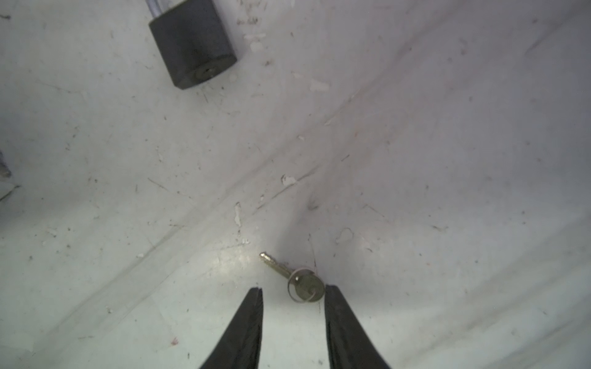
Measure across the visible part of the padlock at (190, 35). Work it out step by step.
True size ≈ 3.2 cm
Opposite edges: (158, 49), (222, 22)
Size in pixels = √((222 - 158)² + (49 - 22)²) = 69 px
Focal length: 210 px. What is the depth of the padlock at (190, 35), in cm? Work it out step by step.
Depth = focal length × true size / size in pixels = 210 × 3.2 / 69 = 9.7 cm
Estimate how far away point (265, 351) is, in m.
0.12
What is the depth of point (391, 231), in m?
0.11
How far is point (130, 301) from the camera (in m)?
0.13
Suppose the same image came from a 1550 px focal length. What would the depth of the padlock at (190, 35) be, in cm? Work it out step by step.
Depth = focal length × true size / size in pixels = 1550 × 3.2 / 69 = 71.9 cm
